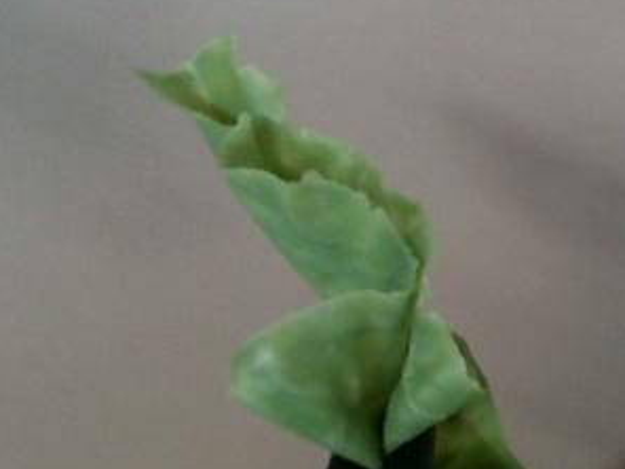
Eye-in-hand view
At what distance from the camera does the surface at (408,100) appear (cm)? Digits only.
32.8
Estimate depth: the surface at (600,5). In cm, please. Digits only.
30.1
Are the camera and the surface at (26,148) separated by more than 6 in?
yes
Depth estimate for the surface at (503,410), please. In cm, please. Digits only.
36.0
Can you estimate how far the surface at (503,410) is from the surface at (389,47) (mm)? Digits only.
166
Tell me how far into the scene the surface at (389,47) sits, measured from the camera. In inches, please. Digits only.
12.7
